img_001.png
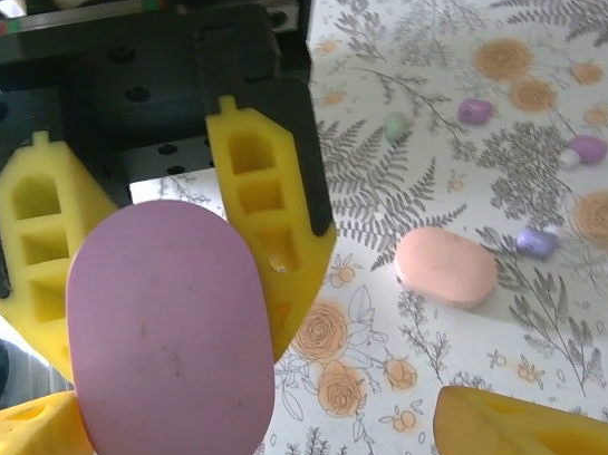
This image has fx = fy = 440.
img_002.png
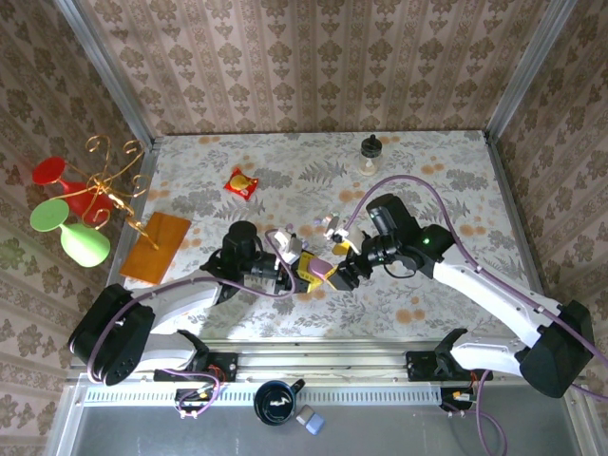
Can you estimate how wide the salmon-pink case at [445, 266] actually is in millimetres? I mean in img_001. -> 42 millimeters.
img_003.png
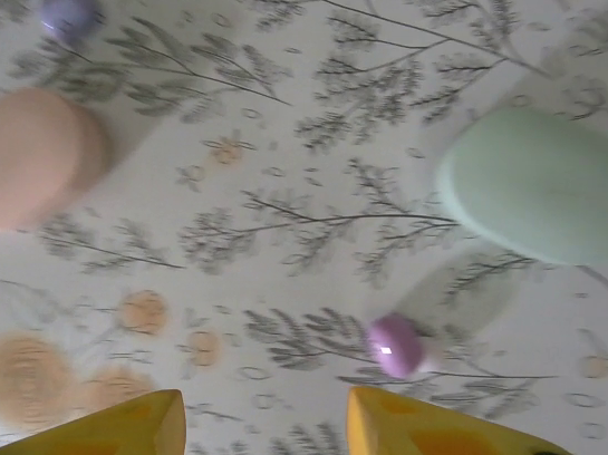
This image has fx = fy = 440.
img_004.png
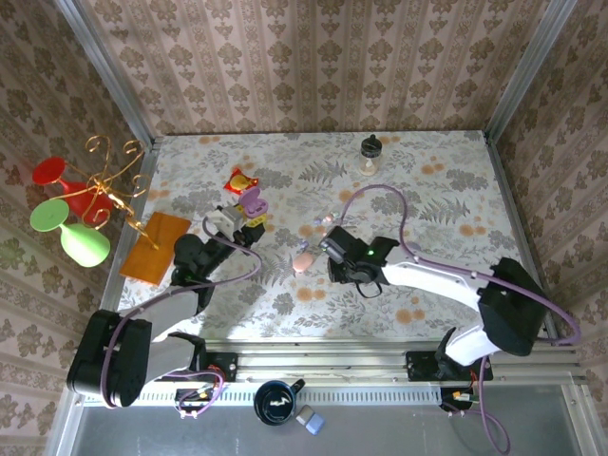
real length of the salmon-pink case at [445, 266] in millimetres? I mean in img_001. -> 59 millimeters.
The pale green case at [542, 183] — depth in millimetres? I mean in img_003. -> 127 millimeters.
